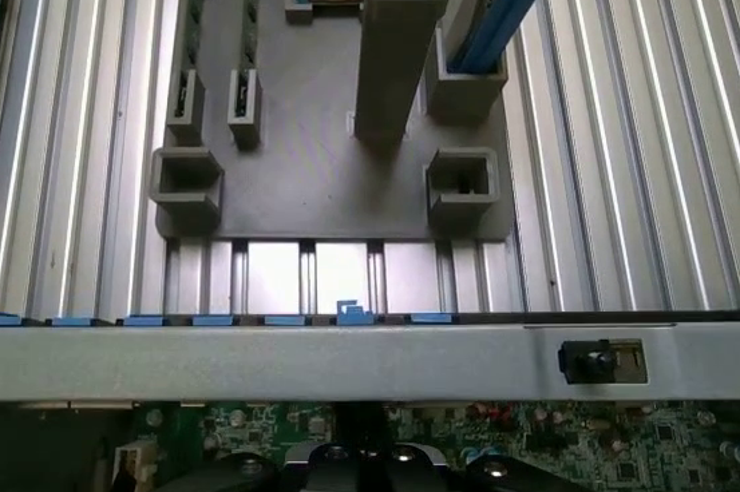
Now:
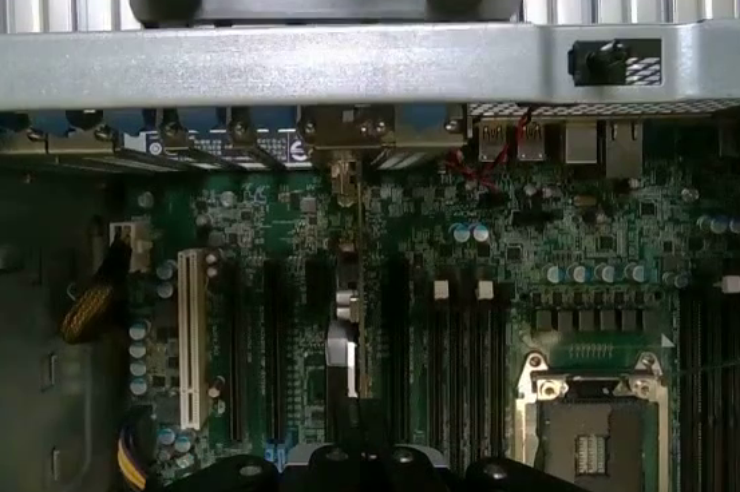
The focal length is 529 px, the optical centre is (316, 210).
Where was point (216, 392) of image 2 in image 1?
out of view
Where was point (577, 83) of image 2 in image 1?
[569, 381]
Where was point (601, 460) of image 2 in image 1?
out of view
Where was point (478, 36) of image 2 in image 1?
[475, 338]
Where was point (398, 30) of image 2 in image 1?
[402, 330]
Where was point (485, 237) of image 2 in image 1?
hidden
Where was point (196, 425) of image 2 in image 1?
out of view
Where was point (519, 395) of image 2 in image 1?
out of view
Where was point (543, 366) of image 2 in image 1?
out of view
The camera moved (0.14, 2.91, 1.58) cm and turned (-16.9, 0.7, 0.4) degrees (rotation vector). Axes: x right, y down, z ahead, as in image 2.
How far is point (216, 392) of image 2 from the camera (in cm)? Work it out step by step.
In image 1: out of view, so can't triangulate
Estimated depth ≈ 26.0 cm
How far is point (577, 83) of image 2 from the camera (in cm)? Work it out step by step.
In image 1: (569, 381)
Lens distortion: small
With the camera's turn undone = (569, 381) rotated by (16.9, -0.7, -0.4) degrees = (550, 217)
Disparity in y = 217 − 83 = 134 px
Pixels from centre = 217 − 210 = 7 px
Depth = (focal length × move down − pixels from centre × move ahead) ÷ disparity = (529 × 2.91 − 7 × 1.58) ÷ 134 = (1539.39 − 11.06) ÷ 134 = 1528.33 ÷ 134 = 11.4 cm
